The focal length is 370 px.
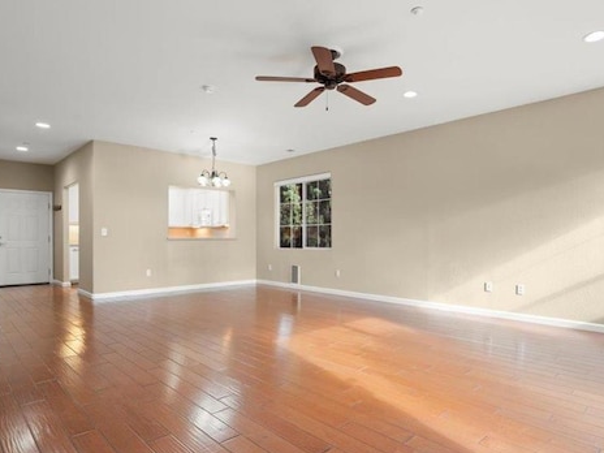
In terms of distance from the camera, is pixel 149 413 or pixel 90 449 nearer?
pixel 90 449

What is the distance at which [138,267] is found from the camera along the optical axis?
7.36 meters

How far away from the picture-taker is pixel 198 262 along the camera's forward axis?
320 inches

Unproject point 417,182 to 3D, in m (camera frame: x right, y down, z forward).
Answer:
(1.81, -0.67, 5.67)

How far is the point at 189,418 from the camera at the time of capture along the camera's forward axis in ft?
7.46

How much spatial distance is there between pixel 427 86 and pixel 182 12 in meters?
2.56

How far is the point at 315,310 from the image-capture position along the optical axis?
5.50 meters

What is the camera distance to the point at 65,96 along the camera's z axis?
4898mm

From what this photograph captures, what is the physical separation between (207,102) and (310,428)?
4074 millimetres

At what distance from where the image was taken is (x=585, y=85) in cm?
385

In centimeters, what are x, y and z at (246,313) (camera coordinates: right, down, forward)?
(-76, 124, 543)

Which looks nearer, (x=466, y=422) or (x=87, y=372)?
(x=466, y=422)

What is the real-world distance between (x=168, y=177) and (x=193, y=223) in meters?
1.40

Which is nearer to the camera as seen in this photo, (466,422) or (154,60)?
(466,422)

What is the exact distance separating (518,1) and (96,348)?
4683 mm

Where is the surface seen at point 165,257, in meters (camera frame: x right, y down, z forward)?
(-2.61, 0.61, 7.69)

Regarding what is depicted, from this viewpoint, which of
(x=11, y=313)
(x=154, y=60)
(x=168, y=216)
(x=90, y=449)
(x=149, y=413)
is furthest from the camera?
(x=168, y=216)

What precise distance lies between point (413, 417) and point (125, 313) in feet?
15.3

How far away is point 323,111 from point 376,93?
929mm

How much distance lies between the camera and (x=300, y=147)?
283 inches

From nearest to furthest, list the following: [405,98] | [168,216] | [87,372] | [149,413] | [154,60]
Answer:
[149,413] → [87,372] → [154,60] → [405,98] → [168,216]

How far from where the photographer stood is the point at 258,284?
8.67m

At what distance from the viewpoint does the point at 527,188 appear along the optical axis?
4.41 meters
